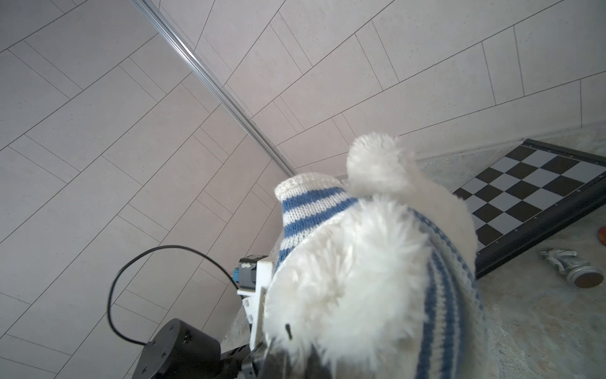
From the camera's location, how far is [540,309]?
27.0cm

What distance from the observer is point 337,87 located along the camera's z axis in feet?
1.777

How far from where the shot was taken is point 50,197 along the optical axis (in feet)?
1.692

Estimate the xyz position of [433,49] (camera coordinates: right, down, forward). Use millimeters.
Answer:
(264, -270, 396)

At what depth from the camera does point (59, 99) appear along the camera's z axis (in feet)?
1.759

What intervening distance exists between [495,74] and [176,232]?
2.739 feet

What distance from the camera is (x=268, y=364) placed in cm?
6.6

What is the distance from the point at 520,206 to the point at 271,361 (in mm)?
431

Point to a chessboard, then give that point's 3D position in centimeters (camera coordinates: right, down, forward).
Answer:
(524, 197), at (35.1, -1.0, 32.0)

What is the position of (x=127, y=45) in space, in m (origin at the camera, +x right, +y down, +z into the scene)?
(-0.475, -0.435, 0.619)

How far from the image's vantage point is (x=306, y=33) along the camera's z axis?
483 millimetres

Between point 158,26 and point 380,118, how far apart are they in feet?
2.332

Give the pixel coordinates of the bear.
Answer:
(344, 278)

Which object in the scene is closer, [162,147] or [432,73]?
[432,73]

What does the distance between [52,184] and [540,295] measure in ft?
3.131

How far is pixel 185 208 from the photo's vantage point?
684mm

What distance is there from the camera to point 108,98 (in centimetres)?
59.1

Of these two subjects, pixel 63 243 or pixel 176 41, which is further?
pixel 176 41

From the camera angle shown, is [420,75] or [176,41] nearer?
[420,75]
